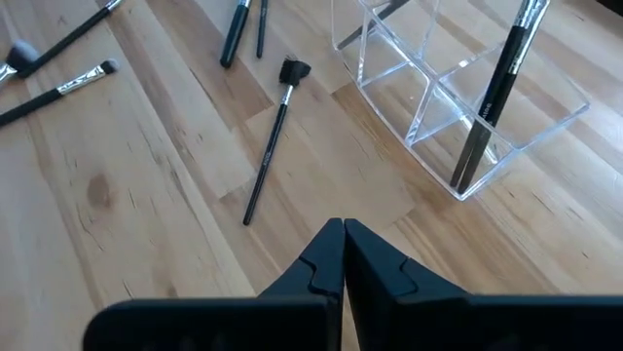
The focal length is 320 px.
Tell me the distance from the viewpoint to pixel column 409, row 66.
Answer: Depth: 28.2 centimeters.
Depth estimate for pixel column 222, row 40, please.
Answer: Maybe 30.3 centimeters.
How far from pixel column 118, row 80 is pixel column 22, row 109?
Answer: Around 8.1 centimeters, point to point.
What depth does the camera see pixel column 132, row 165 at?
Answer: 25.0 centimeters, roughly.
From pixel column 391, row 43, how far is pixel column 409, row 66?
Answer: They're about 3.1 centimeters apart.
